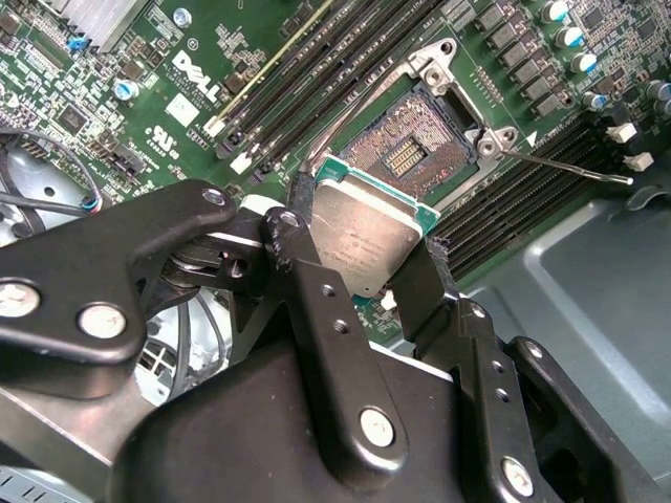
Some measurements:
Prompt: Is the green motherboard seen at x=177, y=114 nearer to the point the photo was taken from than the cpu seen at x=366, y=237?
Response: No

